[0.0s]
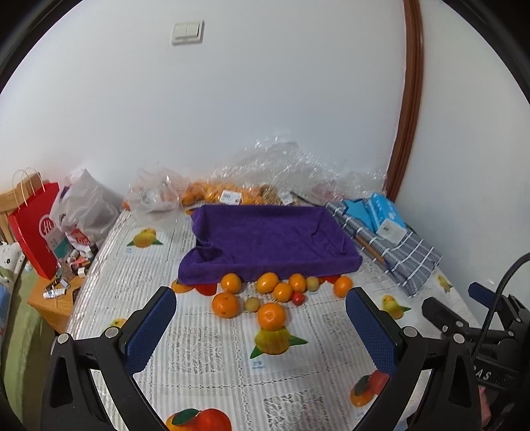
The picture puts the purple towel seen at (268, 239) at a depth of 460 mm.
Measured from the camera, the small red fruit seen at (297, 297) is 319 mm away.
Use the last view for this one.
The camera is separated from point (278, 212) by 527 mm.
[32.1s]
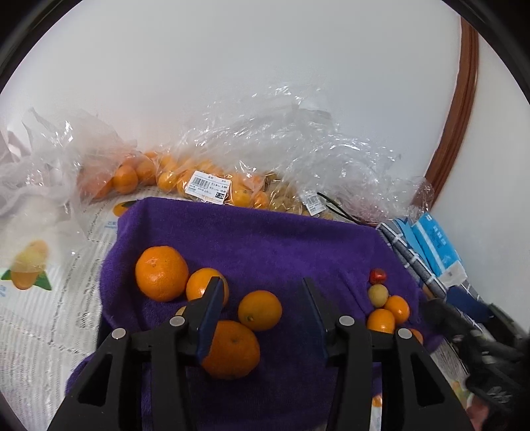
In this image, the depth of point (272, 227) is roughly 240 mm.
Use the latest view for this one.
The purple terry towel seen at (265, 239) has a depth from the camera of 238 mm.
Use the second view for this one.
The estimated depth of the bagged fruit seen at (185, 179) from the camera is 265 mm.
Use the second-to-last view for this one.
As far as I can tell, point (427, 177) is 550 mm from the camera.
